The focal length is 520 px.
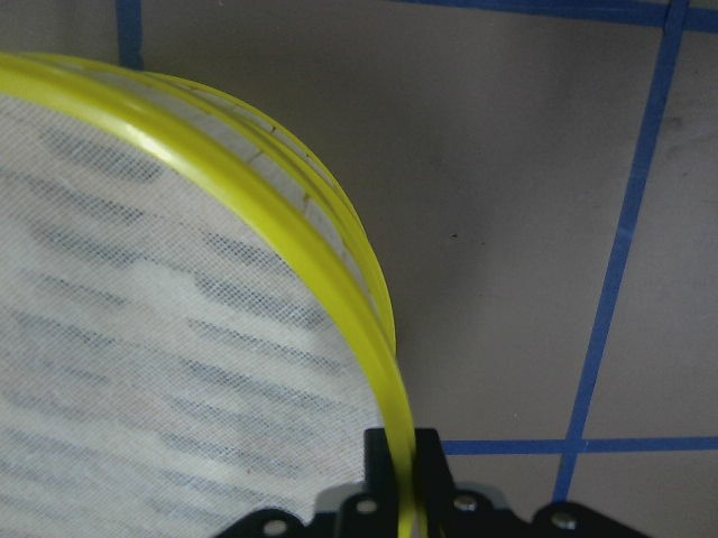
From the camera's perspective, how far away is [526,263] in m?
0.270

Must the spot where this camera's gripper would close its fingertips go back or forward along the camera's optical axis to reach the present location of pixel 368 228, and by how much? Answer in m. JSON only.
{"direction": "forward", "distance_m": 0.096}

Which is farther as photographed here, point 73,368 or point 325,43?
point 325,43

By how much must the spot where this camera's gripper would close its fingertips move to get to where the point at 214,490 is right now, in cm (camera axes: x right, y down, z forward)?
(-6.3, 1.8, 2.0)

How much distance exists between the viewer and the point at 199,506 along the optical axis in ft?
0.597

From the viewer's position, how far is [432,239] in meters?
0.261

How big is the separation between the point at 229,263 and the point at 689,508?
35.8cm

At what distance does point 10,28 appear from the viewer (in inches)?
8.33

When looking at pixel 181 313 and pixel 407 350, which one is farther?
pixel 407 350

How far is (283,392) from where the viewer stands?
0.165 metres

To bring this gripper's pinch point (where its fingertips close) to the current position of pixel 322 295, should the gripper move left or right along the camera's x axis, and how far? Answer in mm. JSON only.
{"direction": "left", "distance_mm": 21}

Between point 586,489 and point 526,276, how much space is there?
0.513ft

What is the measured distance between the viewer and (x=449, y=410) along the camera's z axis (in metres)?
0.296

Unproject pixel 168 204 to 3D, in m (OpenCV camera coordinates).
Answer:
(-0.055, -0.017, 0.144)

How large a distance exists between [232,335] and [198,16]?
142 mm

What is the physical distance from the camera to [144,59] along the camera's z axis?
22.0 centimetres

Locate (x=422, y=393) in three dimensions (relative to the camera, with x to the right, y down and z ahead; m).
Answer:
(0.032, 0.072, 0.291)

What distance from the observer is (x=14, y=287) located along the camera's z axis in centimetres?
15.2

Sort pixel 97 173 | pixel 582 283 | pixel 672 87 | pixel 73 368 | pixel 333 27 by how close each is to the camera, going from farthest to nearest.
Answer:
pixel 582 283, pixel 672 87, pixel 333 27, pixel 73 368, pixel 97 173

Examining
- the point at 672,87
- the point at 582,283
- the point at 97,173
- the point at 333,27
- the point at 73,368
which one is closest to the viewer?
the point at 97,173

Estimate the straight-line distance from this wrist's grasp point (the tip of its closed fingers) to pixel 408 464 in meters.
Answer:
0.021

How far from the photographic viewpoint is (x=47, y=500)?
18.1 centimetres

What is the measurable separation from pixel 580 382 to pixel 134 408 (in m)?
0.239

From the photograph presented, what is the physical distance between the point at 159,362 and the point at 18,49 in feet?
0.508

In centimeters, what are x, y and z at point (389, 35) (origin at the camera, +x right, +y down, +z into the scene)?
(1.1, -10.1, 22.7)

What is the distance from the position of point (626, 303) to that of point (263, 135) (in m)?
0.221

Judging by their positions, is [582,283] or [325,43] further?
[582,283]
